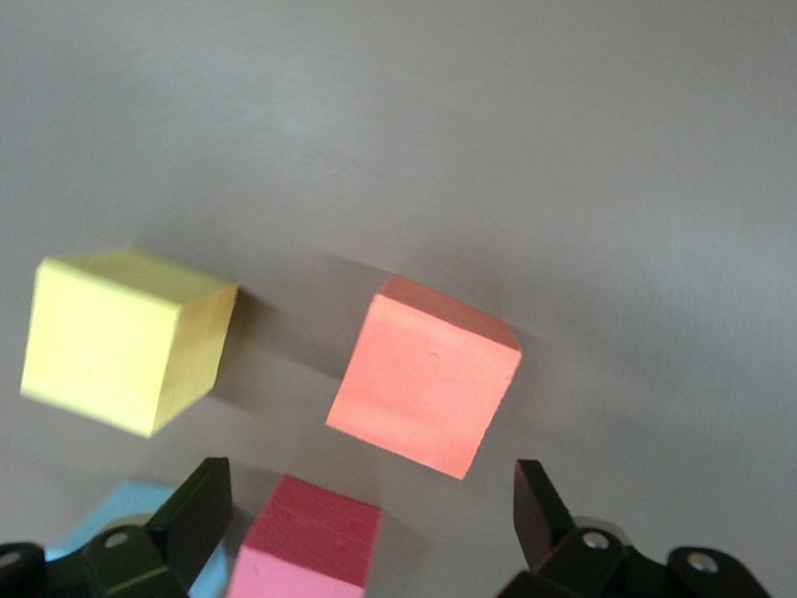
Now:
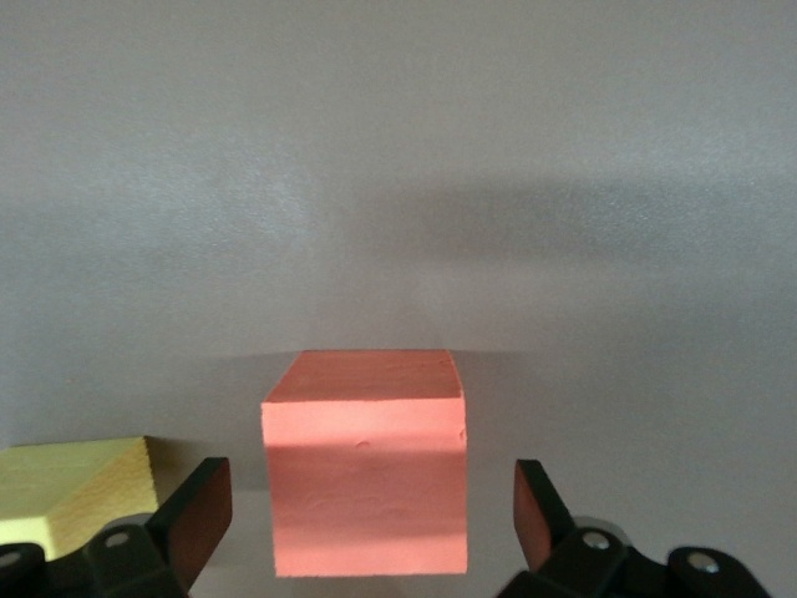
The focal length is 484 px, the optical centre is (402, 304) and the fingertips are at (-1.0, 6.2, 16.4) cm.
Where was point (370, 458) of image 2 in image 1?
[434, 367]
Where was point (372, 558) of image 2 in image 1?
[401, 441]
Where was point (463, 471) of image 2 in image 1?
[495, 406]
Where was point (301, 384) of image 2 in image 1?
[401, 294]
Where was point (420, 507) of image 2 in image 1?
[452, 418]
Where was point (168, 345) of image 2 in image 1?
[290, 224]
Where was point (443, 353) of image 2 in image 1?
[500, 321]
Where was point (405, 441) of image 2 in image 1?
[465, 365]
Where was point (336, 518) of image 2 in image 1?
[389, 400]
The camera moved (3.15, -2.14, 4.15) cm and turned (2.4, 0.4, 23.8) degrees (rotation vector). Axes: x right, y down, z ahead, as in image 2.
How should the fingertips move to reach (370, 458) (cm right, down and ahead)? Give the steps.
In image 1: (434, 367)
Lens distortion: small
Without the rotation = (434, 367) rotated by (-2.4, -0.4, -23.8) degrees = (458, 369)
Parallax in y = 369 - 458 = -89 px
Pixels from centre = 369 - 304 = 65 px
Depth = (focal length * move down - pixels from centre * move ahead) / parallax = (484 * (-2.14) - 65 * 4.15) / (-89) = (-1035.76 - 269.75) / (-89) = -1305.51 / (-89) = 14.7 cm
Right of the camera = (x - centre x) * depth / focal length = (370 - 402) * 14.7 / 484 = -1.0 cm
Down from the camera = (y - centre y) * depth / focal length = (458 - 304) * 14.7 / 484 = 4.7 cm
From the fingertips = (right, down, depth) - fingertips = (-1.0, 4.7, 14.7) - (-1.0, 6.2, 16.4) = (0.0, -1.5, -1.7) cm
Would the fingertips close on that exact spot? maybe
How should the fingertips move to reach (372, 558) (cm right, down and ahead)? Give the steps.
In image 1: (401, 441)
Lens distortion: small
Without the rotation = (401, 441) rotated by (-2.4, -0.4, -23.8) degrees = (458, 452)
Parallax in y = 452 - 558 = -106 px
Pixels from centre = 452 - 304 = 148 px
Depth = (focal length * move down - pixels from centre * move ahead) / parallax = (484 * (-2.14) - 148 * 4.15) / (-106) = (-1035.76 - 614.2) / (-106) = -1649.96 / (-106) = 15.6 cm
Right of the camera = (x - centre x) * depth / focal length = (372 - 402) * 15.6 / 484 = -1.0 cm
Down from the camera = (y - centre y) * depth / focal length = (558 - 304) * 15.6 / 484 = 8.2 cm
From the fingertips = (right, down, depth) - fingertips = (-1.0, 8.2, 15.6) - (-1.0, 6.2, 16.4) = (0.0, 2.0, -0.8) cm
Would the fingertips close on that exact spot? no
